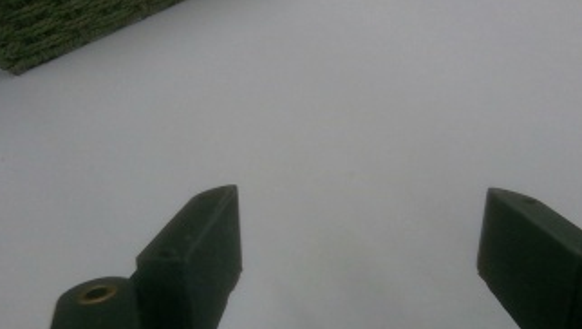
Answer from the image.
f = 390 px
Query: Is it point column 234, row 127 or point column 228, row 67 that's closer to the camera?
Result: point column 234, row 127
Query: Check whether the distance from the camera to point column 425, row 192 is below 20 inches. Write 1 for yes and 0 for no.
Result: 1
Query: how far apart point column 492, row 183 and point column 2, row 55
Give it in inches. Leave out the unit.
Result: 13.7
Query: I'd like the distance from the camera to point column 2, row 55. Give it in inches. Leave out the unit.
Result: 12.1
